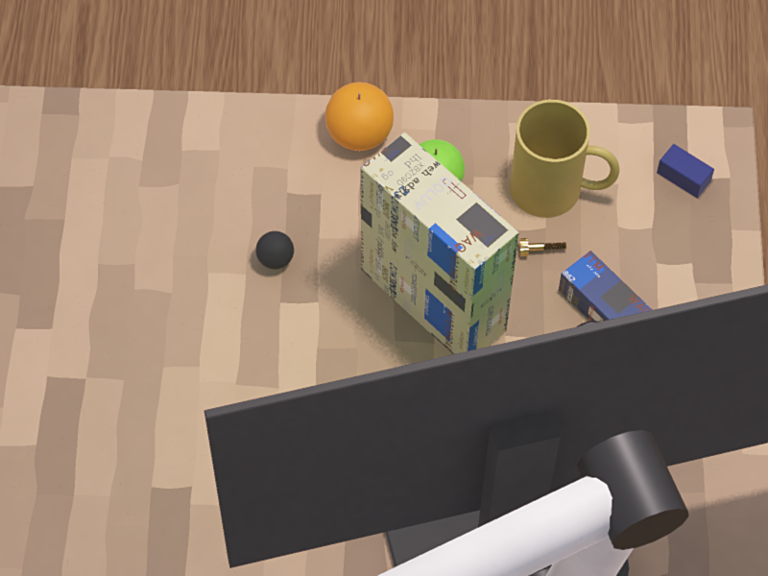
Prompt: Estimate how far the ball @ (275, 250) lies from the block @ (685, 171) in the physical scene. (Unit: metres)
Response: 0.4 m

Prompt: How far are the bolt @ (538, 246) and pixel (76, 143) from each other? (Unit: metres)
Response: 0.5 m

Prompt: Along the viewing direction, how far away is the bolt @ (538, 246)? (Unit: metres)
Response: 2.2 m

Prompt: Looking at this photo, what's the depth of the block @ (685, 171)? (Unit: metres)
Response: 2.2 m

